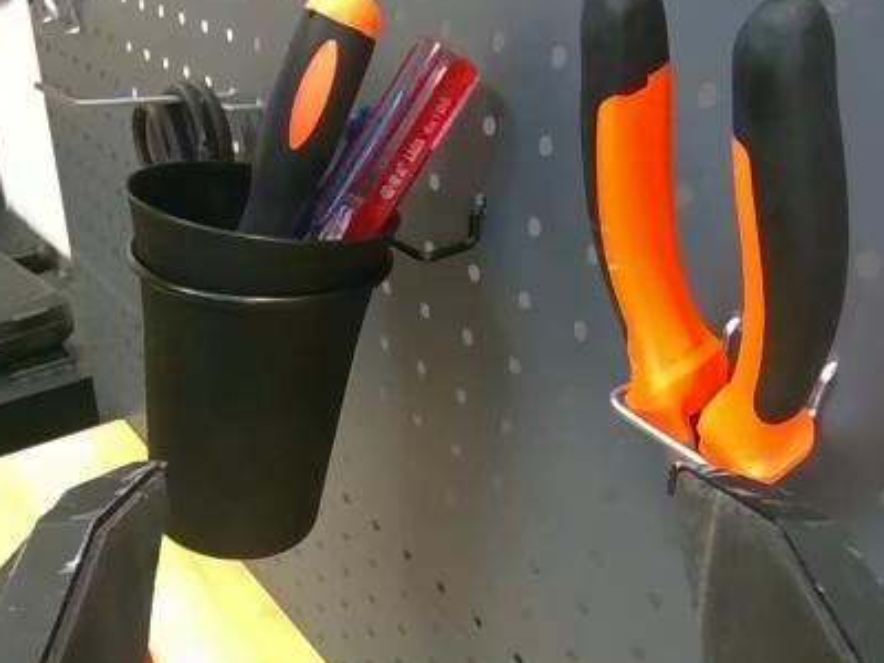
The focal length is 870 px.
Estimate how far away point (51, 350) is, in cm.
101.4
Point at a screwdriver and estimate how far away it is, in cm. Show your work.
Position in the image: (341, 25)
Endpoints: (271, 98), (343, 126)
Apparent size = √((343 − 271)² + (126 − 98)²) = 77 px
True size ≈ 2.2 cm
Distance from the camera = focal length × true size ÷ apparent size = 870 × 2.2 ÷ 77 = 24.9 cm
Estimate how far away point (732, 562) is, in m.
0.10
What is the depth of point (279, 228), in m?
0.27
